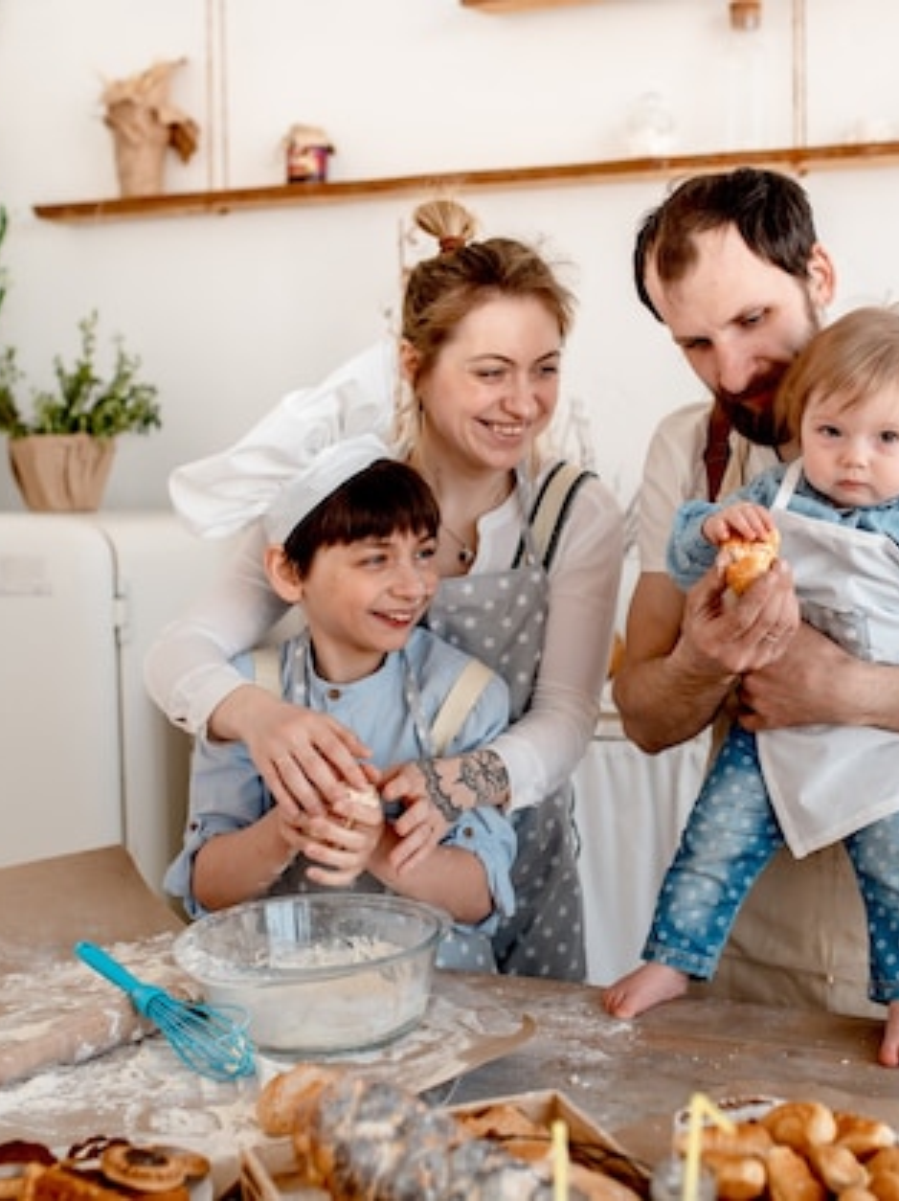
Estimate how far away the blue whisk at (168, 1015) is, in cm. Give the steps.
Endpoints: (73, 949), (254, 1074)
Real span: about 16.8 cm
Apparent span = sqrt((254 - 73)^2 + (1074 - 949)^2) = 220 px
Focal length: about 1550 px
Depth = focal length * real span / apparent span = 1550 * 16.8 / 220 = 118.4 cm
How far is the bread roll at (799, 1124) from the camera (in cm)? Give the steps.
Endpoints: (760, 1122), (837, 1123)
Real span: about 4.6 cm
Apparent span = sqrt((837 - 760)^2 + (1123 - 1122)^2) = 77 px
Depth = focal length * real span / apparent span = 1550 * 4.6 / 77 = 92.6 cm
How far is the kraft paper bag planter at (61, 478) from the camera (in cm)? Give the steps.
Endpoints: (7, 451), (116, 451)
Real span: about 22.7 cm
Apparent span = 116 - 7 = 109 px
Depth = focal length * real span / apparent span = 1550 * 22.7 / 109 = 322.8 cm
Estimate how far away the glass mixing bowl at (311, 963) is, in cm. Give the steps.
Endpoints: (173, 947), (447, 935)
Real span: about 21.8 cm
Apparent span = sqrt((447 - 173)^2 + (947 - 935)^2) = 274 px
Depth = focal length * real span / apparent span = 1550 * 21.8 / 274 = 123.3 cm
